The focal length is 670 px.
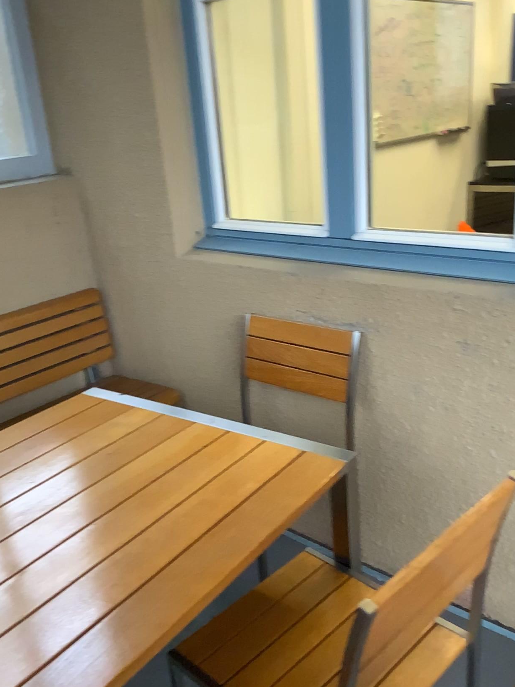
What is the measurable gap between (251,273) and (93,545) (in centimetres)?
120

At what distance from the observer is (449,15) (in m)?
3.81

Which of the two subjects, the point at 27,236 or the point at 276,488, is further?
the point at 27,236

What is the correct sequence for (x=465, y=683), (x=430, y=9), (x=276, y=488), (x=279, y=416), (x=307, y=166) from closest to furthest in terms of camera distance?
1. (x=276, y=488)
2. (x=465, y=683)
3. (x=279, y=416)
4. (x=307, y=166)
5. (x=430, y=9)

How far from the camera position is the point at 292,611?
1451mm

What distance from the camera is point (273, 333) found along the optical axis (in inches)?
83.8

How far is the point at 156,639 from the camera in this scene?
105cm

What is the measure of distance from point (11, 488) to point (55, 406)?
0.43 meters

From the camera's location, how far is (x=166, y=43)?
227 centimetres

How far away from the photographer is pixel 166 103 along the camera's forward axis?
2.31m

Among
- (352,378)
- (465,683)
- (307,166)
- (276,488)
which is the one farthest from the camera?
(307,166)

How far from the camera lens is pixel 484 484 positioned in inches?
73.8

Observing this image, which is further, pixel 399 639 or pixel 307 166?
pixel 307 166

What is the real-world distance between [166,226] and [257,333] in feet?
1.92

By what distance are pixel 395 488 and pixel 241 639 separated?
86cm

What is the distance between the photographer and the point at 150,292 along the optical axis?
8.63ft

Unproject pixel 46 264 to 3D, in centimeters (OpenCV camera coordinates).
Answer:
(-84, -31, 268)

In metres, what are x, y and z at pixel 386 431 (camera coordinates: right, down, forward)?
(0.39, 0.27, 2.03)

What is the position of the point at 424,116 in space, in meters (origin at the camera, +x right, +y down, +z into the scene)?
(0.94, -1.28, 3.80)

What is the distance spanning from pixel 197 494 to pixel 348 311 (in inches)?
32.8

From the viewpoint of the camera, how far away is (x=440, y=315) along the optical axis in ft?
5.91

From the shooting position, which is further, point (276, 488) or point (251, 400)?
point (251, 400)

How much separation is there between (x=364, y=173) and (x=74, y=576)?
1424 millimetres
